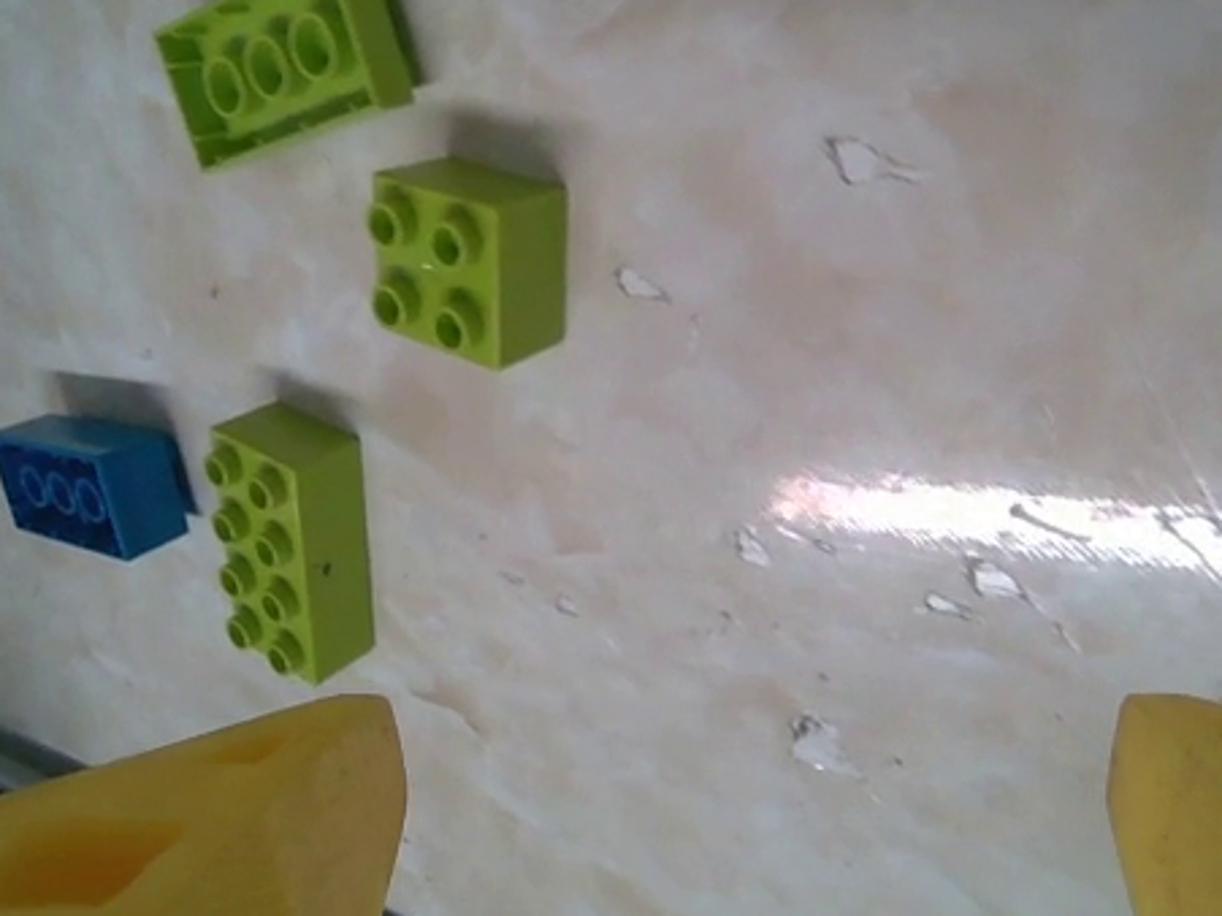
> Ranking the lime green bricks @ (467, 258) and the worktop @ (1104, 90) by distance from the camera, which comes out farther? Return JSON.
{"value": "lime green bricks"}
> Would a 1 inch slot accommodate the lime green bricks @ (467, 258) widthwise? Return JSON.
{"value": false}
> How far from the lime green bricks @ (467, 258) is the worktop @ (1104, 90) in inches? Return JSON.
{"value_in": 4}
